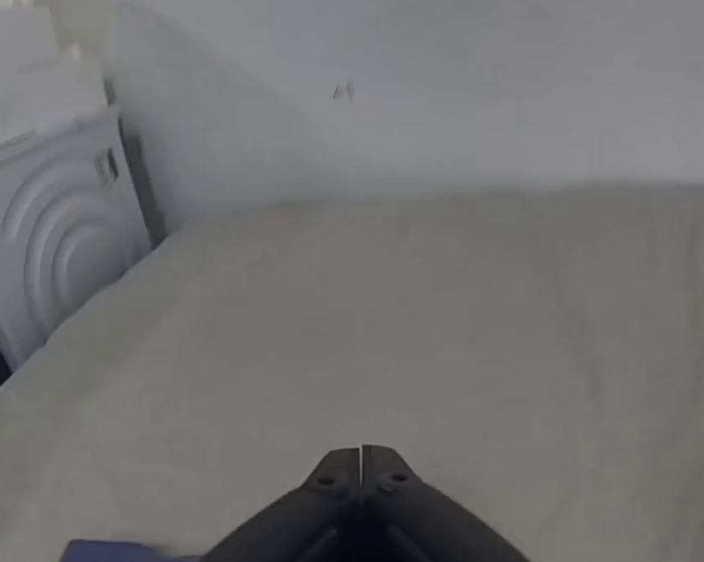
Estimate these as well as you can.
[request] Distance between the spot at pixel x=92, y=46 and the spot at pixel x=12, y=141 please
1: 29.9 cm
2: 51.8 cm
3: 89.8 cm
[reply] 2: 51.8 cm
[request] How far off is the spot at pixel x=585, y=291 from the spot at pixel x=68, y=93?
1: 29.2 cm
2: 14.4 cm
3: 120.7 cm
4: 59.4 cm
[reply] 3: 120.7 cm
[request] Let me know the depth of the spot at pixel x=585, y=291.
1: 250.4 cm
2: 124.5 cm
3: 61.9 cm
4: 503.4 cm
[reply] 3: 61.9 cm
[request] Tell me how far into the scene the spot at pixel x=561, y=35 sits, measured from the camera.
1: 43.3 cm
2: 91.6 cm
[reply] 2: 91.6 cm
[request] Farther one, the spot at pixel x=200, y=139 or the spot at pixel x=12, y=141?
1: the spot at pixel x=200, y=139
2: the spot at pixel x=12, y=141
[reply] 1: the spot at pixel x=200, y=139
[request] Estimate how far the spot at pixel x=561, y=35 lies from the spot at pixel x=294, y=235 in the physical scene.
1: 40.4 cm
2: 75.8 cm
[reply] 2: 75.8 cm
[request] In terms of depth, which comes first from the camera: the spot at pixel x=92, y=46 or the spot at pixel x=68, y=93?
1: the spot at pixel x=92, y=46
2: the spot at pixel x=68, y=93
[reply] 2: the spot at pixel x=68, y=93
